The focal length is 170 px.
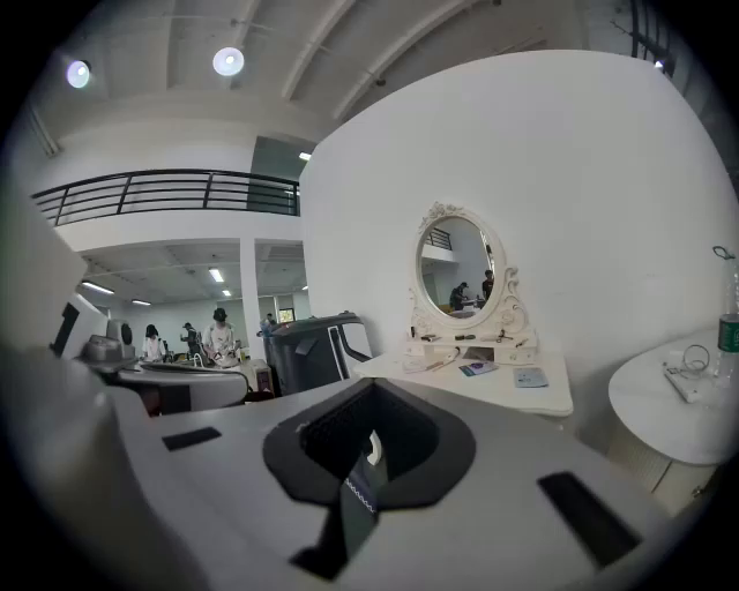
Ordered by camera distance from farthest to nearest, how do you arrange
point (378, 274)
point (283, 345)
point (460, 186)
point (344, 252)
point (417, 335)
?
1. point (344, 252)
2. point (378, 274)
3. point (417, 335)
4. point (283, 345)
5. point (460, 186)

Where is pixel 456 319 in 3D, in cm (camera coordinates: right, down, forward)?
(45.6, 13.3, 90.9)

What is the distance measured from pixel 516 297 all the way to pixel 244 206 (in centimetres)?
337.8

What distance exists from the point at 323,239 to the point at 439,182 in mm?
1500

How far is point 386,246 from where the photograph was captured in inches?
49.26

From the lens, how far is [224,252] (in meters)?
2.268

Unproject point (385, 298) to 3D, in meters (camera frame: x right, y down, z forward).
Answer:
(0.082, 0.024, 1.307)

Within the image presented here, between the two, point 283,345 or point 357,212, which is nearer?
point 283,345

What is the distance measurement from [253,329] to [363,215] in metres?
2.011

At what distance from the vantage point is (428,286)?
1.045 metres

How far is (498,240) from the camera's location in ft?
2.290

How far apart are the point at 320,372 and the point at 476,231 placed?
1187 millimetres

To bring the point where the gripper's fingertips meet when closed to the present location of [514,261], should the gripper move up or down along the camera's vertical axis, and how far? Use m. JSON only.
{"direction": "up", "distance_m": 0.206}

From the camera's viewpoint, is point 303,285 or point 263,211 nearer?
point 263,211

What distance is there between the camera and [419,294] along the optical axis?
41.82 inches

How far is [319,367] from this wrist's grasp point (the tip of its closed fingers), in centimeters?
102.7

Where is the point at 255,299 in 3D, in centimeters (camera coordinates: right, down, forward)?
(-161.9, 5.9, 211.7)

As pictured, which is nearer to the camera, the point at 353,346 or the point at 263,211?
the point at 353,346

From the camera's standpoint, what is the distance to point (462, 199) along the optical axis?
0.799 m

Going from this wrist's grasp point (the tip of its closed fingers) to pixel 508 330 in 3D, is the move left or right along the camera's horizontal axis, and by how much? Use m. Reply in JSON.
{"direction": "right", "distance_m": 0.630}

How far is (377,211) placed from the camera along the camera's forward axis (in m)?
1.293

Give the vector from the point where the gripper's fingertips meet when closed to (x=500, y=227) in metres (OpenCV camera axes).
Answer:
(0.600, -0.370, 0.579)

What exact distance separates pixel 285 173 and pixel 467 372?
4.478 metres

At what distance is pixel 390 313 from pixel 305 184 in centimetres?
260.8

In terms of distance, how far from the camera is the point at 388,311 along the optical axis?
4.225 feet

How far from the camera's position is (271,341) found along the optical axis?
3.143 ft

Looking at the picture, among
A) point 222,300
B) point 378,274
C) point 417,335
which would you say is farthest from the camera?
point 222,300
